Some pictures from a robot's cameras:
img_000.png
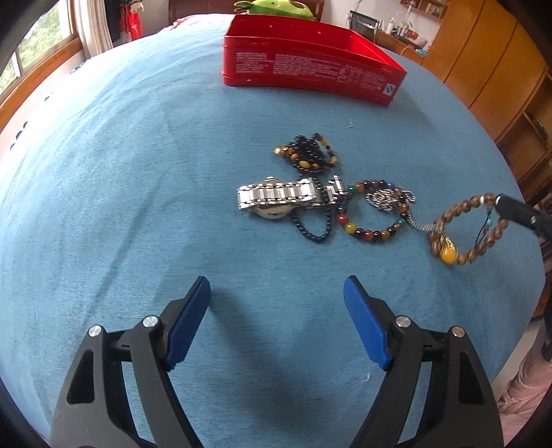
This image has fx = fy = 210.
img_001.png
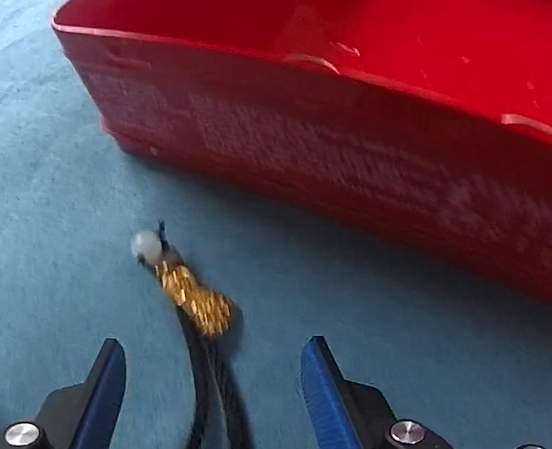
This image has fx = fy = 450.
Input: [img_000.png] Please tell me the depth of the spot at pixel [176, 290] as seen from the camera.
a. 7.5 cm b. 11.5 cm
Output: b
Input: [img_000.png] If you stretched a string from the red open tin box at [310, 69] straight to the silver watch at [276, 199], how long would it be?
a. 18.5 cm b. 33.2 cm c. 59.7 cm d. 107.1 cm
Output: a
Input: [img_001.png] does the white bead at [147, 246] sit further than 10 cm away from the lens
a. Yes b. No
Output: a
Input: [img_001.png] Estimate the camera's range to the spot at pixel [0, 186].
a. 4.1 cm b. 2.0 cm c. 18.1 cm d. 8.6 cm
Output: c
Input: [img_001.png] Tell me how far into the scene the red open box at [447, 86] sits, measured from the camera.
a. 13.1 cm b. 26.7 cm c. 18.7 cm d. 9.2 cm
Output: c
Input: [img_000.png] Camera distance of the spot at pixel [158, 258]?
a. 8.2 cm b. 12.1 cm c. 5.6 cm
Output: b
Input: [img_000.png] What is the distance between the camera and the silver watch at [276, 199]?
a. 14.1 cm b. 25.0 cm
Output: a
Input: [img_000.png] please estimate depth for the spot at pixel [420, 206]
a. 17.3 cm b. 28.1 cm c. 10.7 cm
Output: a
